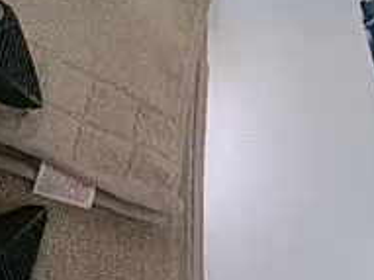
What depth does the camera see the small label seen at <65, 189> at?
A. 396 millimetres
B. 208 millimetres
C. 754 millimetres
B
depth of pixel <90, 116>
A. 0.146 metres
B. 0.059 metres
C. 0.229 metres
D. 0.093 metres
C
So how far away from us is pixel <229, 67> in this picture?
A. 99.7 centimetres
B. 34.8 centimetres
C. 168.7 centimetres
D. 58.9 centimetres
B
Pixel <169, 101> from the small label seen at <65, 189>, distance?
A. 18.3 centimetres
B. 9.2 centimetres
B
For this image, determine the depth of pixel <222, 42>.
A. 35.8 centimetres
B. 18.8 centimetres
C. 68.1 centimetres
A
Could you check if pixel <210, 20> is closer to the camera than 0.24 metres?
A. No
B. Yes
A
